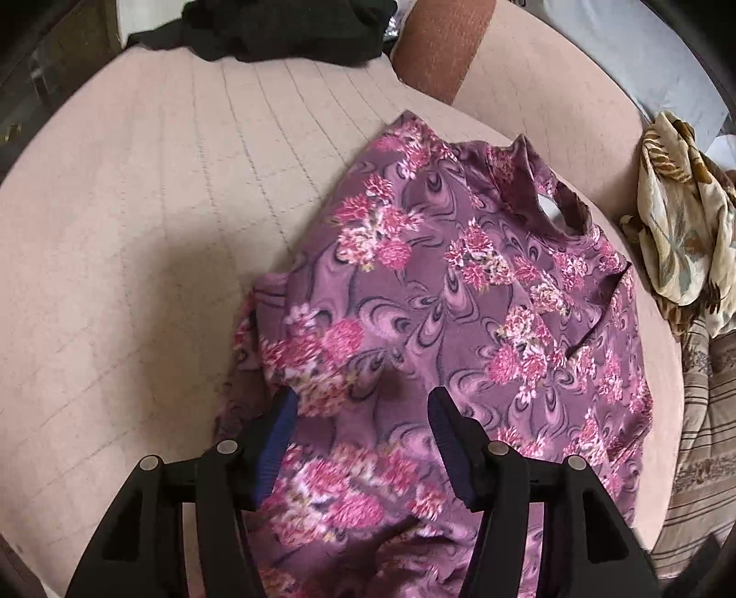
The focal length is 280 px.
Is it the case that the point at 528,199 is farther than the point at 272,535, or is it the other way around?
the point at 528,199

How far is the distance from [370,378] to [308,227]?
0.333 ft

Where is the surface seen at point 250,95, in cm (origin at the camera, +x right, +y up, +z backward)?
(-11.2, 21.7, -19.9)

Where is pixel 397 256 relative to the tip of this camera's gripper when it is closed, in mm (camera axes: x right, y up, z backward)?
(18, 65, -15)

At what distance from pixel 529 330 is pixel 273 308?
0.156 metres

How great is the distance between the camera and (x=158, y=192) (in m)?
0.149

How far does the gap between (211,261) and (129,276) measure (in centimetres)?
5.9

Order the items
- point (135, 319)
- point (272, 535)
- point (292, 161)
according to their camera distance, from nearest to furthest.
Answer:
point (272, 535)
point (135, 319)
point (292, 161)

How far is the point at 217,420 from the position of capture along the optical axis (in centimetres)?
12.2

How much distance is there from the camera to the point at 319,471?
0.396 ft

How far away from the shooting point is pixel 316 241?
5.26 inches

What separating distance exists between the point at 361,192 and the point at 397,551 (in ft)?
0.654

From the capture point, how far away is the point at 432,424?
105 millimetres

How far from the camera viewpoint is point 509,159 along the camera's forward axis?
0.603 ft

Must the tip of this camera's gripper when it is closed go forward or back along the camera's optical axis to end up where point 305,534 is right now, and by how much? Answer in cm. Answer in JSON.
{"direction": "back", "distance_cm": 2.2}

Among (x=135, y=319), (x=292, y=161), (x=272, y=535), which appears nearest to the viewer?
(x=272, y=535)

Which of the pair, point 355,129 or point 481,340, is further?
point 355,129

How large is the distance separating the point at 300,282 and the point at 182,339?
0.246 ft

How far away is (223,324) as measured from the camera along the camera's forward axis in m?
0.138

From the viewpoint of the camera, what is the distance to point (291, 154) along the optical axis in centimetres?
18.5

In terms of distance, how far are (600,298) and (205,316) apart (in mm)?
353

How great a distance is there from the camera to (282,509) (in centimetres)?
10.9

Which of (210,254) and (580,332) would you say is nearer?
(210,254)

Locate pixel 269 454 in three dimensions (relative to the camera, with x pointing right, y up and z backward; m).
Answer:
(-0.029, -0.043, -0.076)

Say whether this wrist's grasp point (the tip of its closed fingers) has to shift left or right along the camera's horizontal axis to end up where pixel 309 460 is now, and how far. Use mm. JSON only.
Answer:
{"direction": "left", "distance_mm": 25}

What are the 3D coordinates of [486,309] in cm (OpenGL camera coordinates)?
(7.5, 0.3, -16.0)

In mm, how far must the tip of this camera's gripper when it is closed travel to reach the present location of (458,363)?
55
